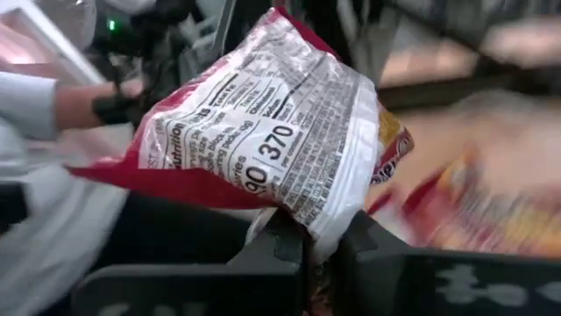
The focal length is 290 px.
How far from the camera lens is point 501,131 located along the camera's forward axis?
0.329 m

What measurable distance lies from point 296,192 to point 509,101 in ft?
1.286

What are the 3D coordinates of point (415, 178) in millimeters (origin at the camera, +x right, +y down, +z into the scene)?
(160, 24, 337)

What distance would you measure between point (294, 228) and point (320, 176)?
0.050 feet

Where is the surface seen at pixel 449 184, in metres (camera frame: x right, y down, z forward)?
(0.150, 0.023, 0.251)

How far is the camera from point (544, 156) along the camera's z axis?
28.5 centimetres

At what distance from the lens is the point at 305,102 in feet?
0.298

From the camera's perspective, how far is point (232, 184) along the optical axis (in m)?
0.082

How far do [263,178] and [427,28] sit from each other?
0.349m

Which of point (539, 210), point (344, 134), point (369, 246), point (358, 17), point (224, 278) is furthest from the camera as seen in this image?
point (358, 17)

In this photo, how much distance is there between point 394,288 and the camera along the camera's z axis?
45mm

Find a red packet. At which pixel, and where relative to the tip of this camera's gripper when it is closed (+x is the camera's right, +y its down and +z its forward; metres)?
(262, 140), offset (-0.016, -0.024, -0.029)

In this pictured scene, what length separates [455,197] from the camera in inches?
9.58

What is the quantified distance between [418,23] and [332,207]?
13.53 inches

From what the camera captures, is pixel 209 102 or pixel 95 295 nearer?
pixel 95 295

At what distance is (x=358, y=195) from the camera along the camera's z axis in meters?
0.076

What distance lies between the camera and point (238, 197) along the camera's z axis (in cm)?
8.5

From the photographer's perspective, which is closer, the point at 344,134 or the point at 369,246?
the point at 369,246
